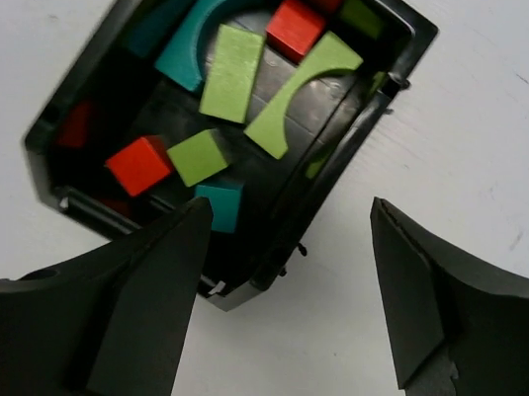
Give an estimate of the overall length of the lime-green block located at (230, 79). Roughly 4.9cm at its longest.
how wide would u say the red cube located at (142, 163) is 3.1cm, roughly.
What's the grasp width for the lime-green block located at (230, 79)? Somewhere near 2.4cm.
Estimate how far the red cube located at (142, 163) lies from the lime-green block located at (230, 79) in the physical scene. Roughly 6.7cm in a straight line.
